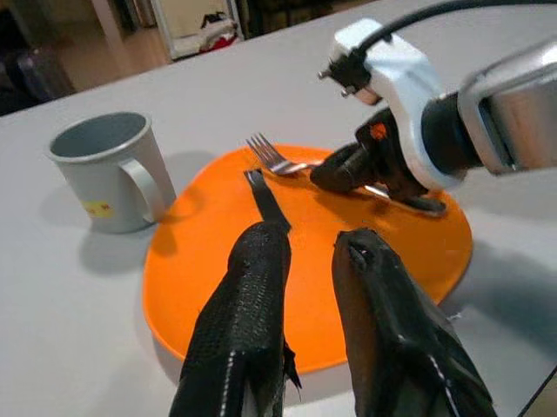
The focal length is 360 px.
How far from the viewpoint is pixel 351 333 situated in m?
0.077

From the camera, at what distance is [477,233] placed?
0.257 m

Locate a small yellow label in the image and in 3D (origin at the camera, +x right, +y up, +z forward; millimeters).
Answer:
[94,208], at (-148, 1, 281)

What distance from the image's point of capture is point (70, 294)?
10.02 inches

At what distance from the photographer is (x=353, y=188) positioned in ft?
0.870

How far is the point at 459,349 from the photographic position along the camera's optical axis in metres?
0.061

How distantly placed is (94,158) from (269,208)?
134 millimetres

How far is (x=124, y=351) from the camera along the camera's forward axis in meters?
0.215

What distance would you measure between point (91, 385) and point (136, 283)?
7.1cm

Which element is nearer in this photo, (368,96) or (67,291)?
(368,96)

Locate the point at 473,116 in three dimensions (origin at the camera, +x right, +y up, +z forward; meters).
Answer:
(0.090, 0.044, 0.165)

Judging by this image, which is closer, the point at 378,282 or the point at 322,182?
the point at 378,282

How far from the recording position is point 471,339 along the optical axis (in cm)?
20.0

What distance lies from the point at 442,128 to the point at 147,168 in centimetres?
20.8

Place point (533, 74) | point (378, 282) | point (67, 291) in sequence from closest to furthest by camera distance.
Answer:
1. point (378, 282)
2. point (533, 74)
3. point (67, 291)

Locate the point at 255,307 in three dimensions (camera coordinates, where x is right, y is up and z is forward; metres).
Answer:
(-0.005, -0.017, 0.064)

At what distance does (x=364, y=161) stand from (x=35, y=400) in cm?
24.3

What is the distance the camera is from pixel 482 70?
0.167 meters
